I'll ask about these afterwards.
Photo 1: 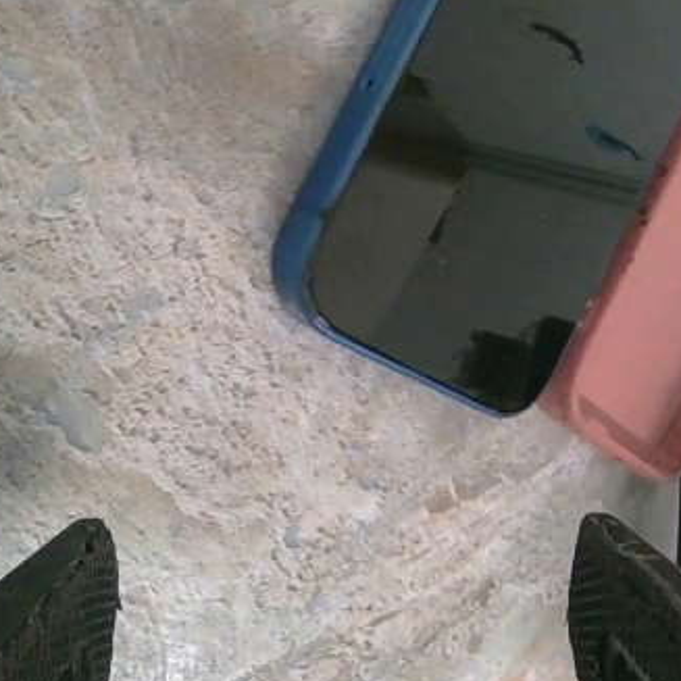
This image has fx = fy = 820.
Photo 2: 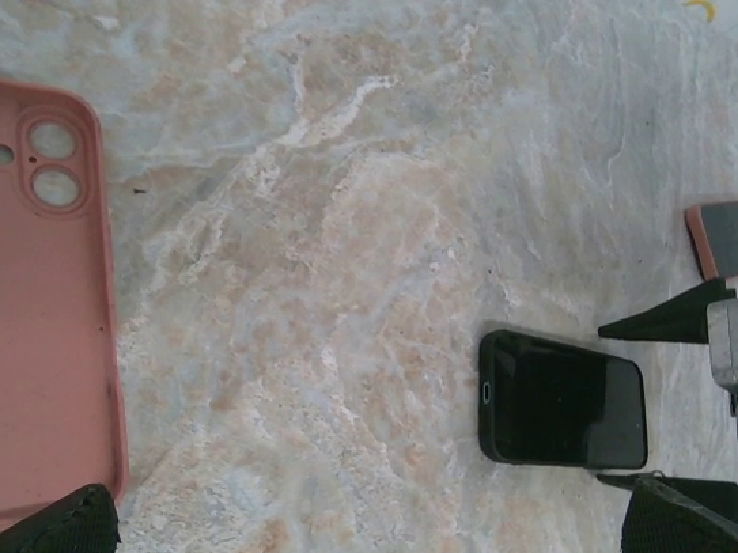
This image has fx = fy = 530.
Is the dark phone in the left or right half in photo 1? right
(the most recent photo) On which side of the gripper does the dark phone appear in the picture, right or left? right
